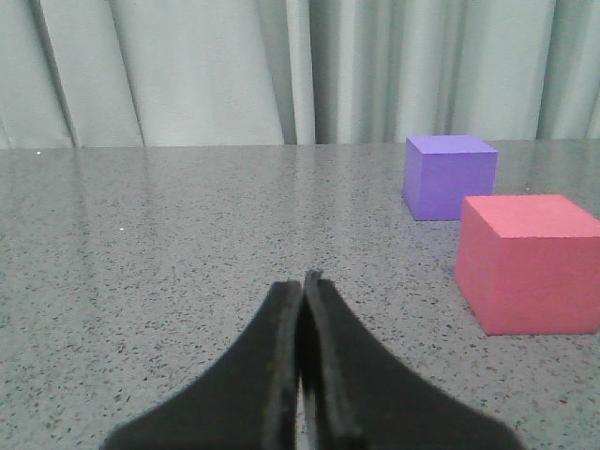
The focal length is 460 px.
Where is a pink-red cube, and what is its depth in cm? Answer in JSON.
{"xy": [530, 263], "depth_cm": 23.4}
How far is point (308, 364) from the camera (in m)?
0.096
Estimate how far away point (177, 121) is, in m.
0.645
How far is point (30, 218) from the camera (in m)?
0.418
